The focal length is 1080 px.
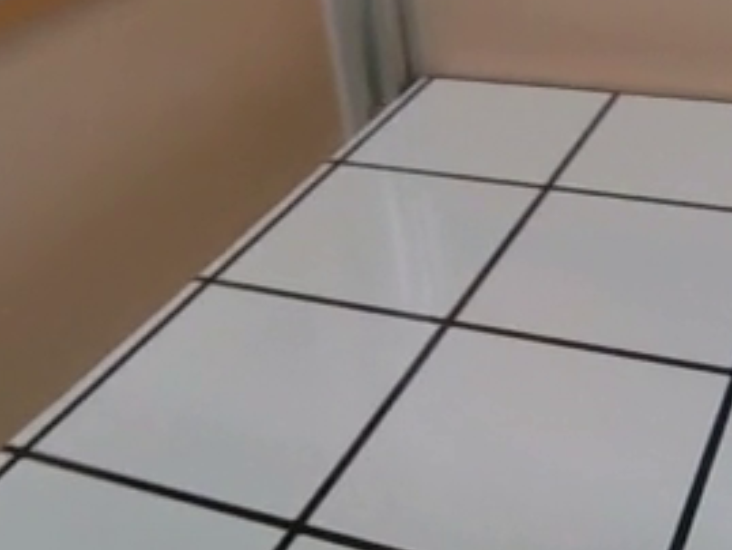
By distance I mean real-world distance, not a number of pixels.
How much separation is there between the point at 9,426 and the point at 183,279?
10.4 centimetres

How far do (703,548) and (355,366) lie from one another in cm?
13.3

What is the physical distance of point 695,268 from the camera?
14.79 inches

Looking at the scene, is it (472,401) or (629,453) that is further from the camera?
(472,401)

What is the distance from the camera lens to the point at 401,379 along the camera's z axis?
0.349 meters

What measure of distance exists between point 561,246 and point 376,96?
20.7cm

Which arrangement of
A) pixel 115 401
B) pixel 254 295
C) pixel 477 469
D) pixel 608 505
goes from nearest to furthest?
pixel 608 505 → pixel 477 469 → pixel 115 401 → pixel 254 295

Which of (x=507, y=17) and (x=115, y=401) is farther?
(x=507, y=17)

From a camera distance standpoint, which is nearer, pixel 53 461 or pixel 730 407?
pixel 730 407

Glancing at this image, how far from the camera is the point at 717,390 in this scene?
319 mm

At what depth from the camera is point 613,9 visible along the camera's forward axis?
52.6 cm

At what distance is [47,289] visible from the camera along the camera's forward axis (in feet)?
1.323

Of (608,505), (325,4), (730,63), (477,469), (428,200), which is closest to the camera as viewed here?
(608,505)

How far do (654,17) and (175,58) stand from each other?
0.230m

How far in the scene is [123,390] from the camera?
368mm

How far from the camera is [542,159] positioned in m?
0.465

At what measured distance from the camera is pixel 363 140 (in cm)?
51.0

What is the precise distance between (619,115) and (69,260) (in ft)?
0.816

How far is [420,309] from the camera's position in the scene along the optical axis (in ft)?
1.255

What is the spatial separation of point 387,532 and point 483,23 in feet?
1.121

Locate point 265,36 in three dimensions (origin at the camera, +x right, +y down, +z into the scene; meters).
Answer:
(-0.046, -0.112, 0.513)

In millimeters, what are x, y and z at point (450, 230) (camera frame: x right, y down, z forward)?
(34, -18, 425)

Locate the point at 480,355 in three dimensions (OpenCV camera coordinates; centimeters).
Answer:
(3.8, 2.6, 35.3)
